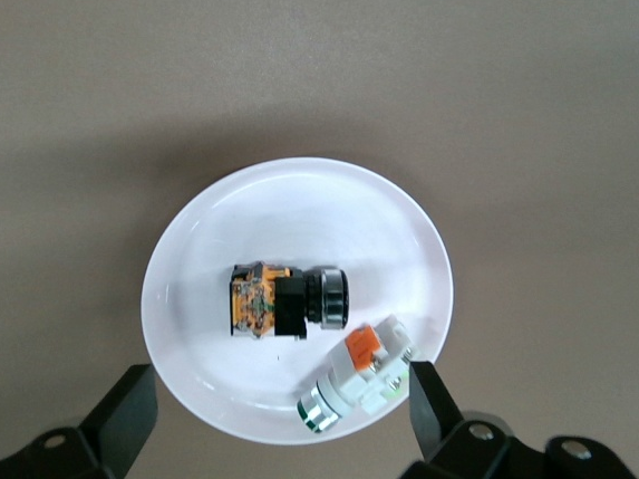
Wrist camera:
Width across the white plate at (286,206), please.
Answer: Roughly 0.189 meters.
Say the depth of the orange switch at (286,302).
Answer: Roughly 0.245 meters.
